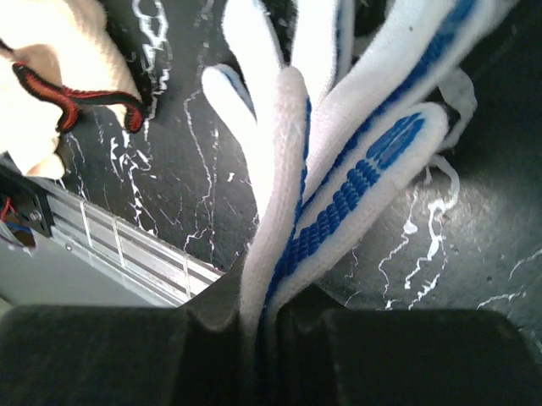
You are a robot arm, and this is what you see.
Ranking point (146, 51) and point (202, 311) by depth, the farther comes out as point (146, 51).
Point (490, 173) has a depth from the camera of 5.7 inches.
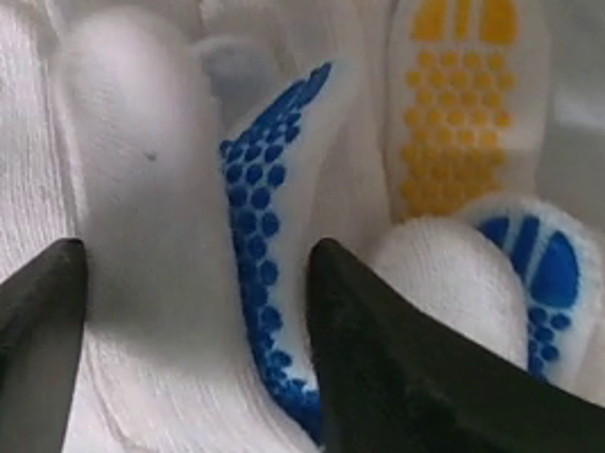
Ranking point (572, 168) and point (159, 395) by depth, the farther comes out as point (572, 168).
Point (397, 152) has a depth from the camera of 6.8 inches.
